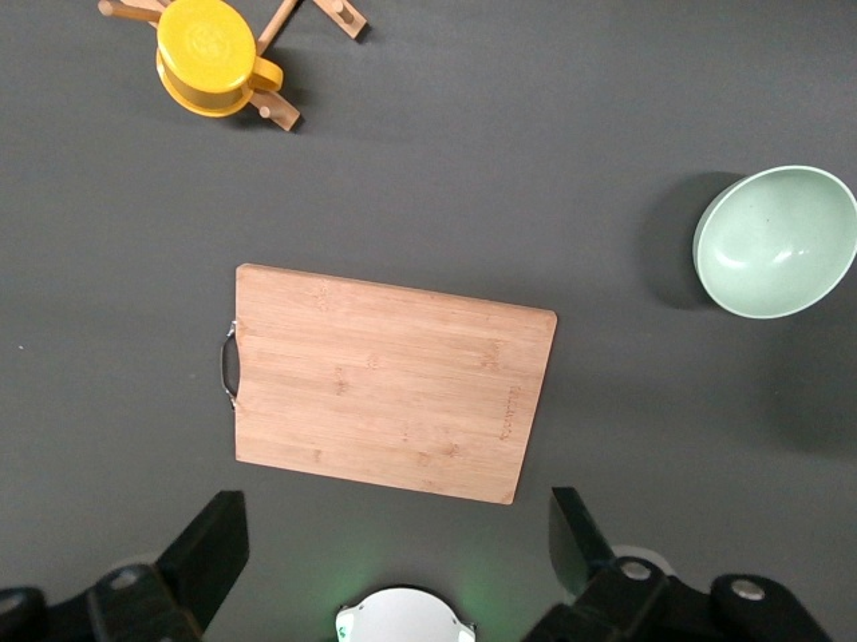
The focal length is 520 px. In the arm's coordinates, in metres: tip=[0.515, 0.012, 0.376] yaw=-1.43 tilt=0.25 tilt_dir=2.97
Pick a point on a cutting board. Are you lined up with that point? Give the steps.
Cutting board: at (394, 387)
Going straight down, the gripper lands at: (450, 268)
Offset right in the image ~ -0.062 m
Offset up in the image ~ -0.129 m
Image right, in the arm's axes = (cos(yaw), sin(yaw)) = (cos(-1.43), sin(-1.43)) = (0.140, -0.990)
Image up, in the arm's axes = (-sin(yaw), cos(yaw)) = (0.990, 0.140)
Move = offset right * image right + offset up * image up = -0.062 * (0.140, -0.990) + (-0.129) * (0.990, 0.140) = (-0.136, 0.043) m
Target = tip + move = (0.515, 0.012) + (-0.136, 0.043) = (0.379, 0.055) m
Distance to move = sqrt((-0.136)**2 + 0.043**2) = 0.143 m
Lined up (within 0.02 m)? 0.143 >= 0.02, so no
